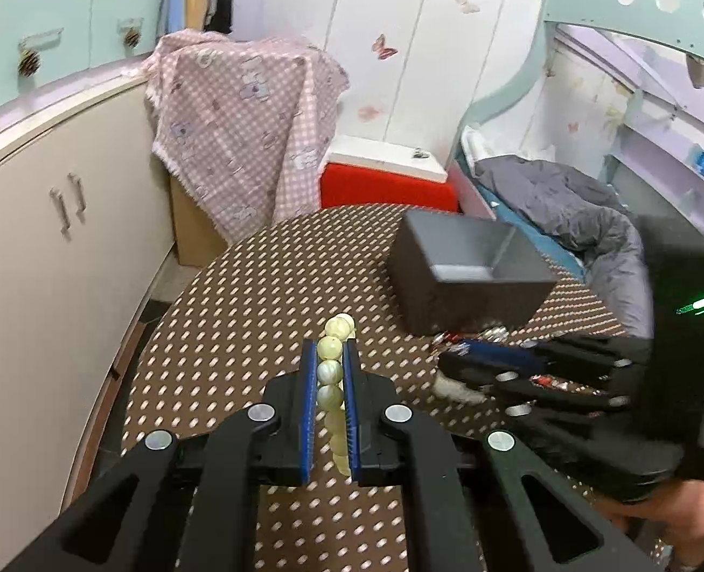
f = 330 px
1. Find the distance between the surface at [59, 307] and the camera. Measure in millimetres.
Around 500 millimetres.
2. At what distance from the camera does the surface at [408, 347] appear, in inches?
Depth: 10.4 inches.
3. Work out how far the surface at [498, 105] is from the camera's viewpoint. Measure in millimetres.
It's about 1422 millimetres away.
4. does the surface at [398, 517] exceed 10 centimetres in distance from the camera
yes
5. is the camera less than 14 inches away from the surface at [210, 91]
no
